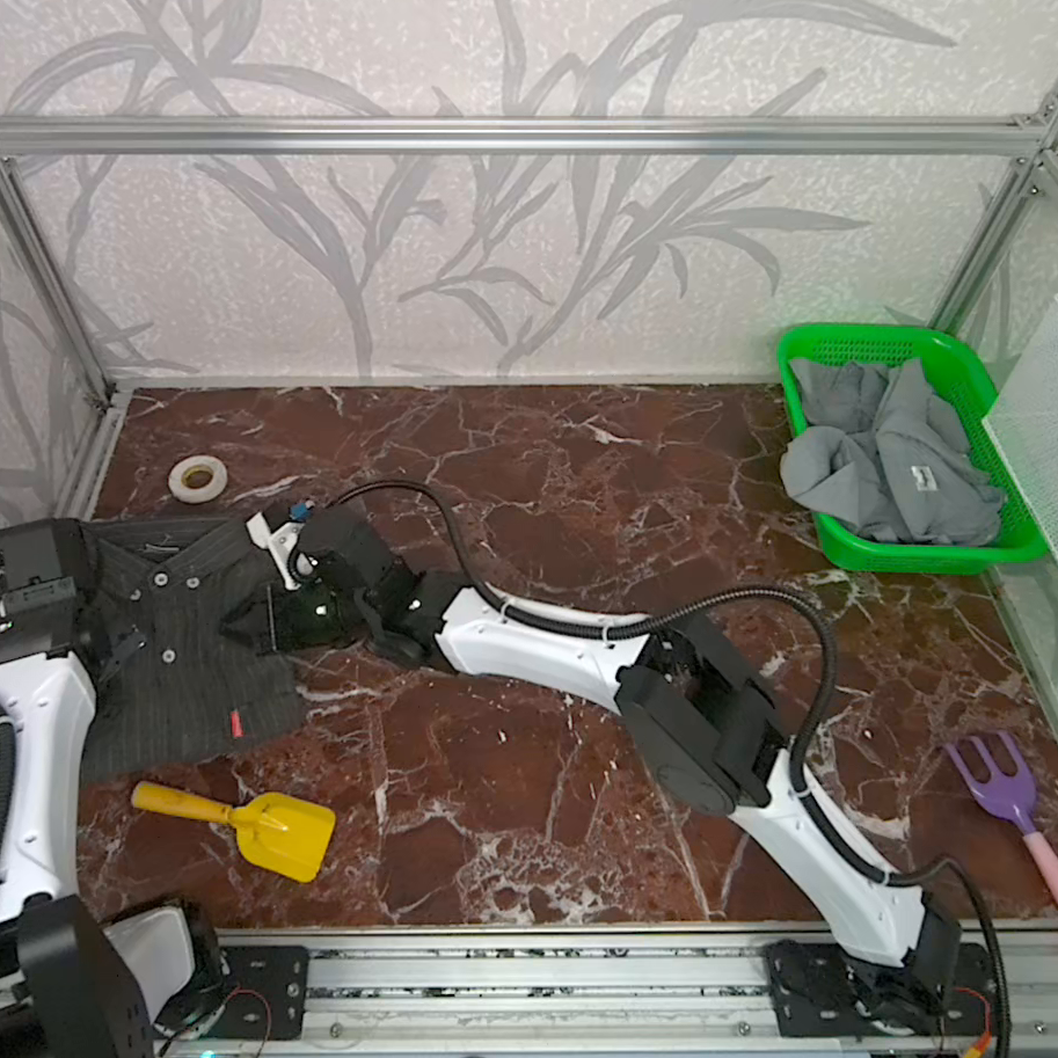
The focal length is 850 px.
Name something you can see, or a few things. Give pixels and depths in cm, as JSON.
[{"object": "white tape roll", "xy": [201, 478], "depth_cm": 113.2}, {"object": "green plastic basket", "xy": [900, 465], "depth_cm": 104.8}]
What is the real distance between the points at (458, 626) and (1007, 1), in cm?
85.2
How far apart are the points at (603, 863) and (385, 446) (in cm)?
59.0
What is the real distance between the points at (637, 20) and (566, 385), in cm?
50.1
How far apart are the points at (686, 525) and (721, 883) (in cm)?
42.3
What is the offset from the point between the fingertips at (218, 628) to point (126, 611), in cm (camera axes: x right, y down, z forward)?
-8.8, -2.0, -1.2
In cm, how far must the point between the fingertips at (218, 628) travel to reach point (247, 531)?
10.5
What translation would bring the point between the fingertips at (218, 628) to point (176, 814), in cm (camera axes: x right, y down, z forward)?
-3.6, 18.1, -1.8
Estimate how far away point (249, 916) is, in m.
0.80
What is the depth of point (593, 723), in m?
0.92
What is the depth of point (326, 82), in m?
0.94
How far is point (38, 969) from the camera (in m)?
0.39
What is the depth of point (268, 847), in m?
0.82
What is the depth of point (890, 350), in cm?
119.9
